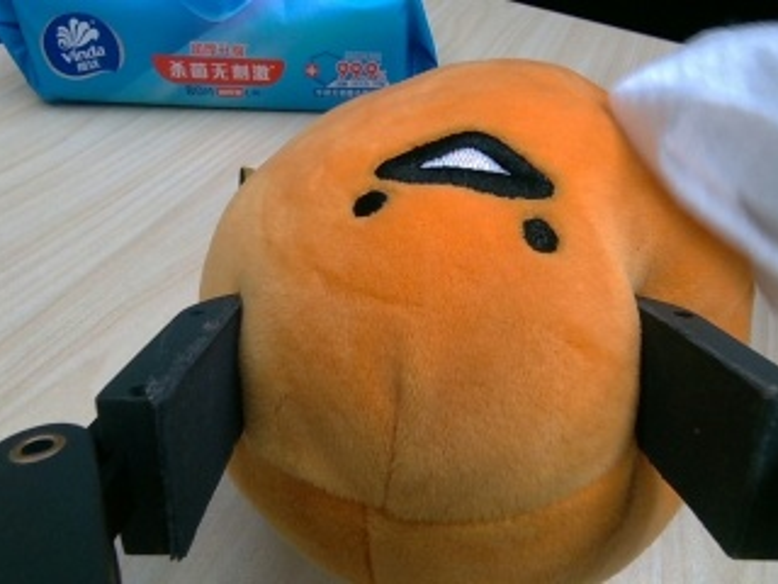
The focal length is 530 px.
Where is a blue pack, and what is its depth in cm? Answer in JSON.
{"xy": [203, 54], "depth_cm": 24.8}
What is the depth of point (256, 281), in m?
0.086
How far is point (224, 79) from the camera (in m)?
0.258
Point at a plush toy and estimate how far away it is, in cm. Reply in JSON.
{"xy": [446, 239], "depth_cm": 7.7}
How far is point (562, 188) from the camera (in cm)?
8.3
